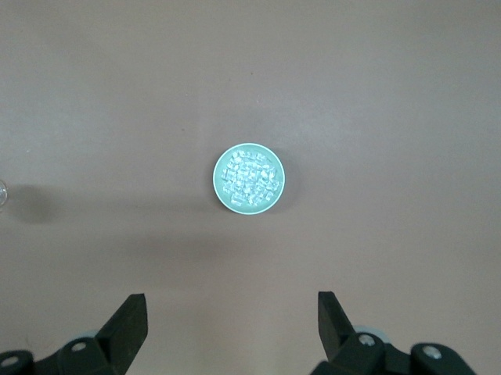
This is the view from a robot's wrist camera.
Query: State the distance between the gripper fingertips and the pale green bowl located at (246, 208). Use centimeters.
Result: 43.1
